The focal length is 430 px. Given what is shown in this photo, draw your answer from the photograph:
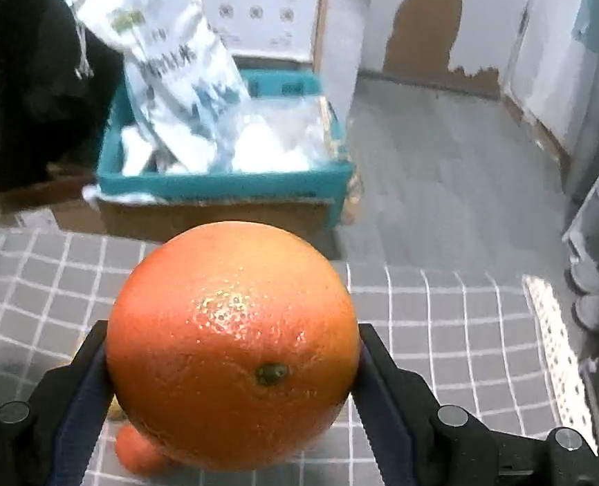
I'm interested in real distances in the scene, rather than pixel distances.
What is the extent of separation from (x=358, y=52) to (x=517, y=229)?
674 millimetres

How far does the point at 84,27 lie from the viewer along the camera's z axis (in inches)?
17.90

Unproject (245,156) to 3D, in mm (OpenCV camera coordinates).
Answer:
(-75, -121, 584)

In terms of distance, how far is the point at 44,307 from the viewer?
345 millimetres

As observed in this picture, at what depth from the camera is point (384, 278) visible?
1.372 ft

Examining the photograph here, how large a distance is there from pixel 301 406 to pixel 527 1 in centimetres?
191.7

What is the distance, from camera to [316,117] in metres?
0.53

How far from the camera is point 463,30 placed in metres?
1.50

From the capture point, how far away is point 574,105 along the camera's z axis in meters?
1.35

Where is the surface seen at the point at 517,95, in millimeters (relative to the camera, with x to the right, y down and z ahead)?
(981, -619, 1622)

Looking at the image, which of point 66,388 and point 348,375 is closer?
point 66,388

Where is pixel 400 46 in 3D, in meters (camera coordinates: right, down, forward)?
(0.426, -0.773, 1.554)

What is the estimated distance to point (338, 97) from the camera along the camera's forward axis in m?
1.19

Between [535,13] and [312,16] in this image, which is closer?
[312,16]

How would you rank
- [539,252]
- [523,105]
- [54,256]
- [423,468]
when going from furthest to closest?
[523,105] > [539,252] > [54,256] > [423,468]

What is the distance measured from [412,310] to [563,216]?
1122 mm

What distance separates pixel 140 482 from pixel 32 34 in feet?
2.15

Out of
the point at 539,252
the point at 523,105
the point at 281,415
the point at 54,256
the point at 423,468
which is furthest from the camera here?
the point at 523,105

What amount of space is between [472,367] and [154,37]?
1.877ft

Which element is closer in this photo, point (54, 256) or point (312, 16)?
point (54, 256)

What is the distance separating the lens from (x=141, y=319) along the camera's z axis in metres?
0.09

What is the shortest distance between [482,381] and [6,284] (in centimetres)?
46.9

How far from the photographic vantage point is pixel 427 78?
1.66 metres
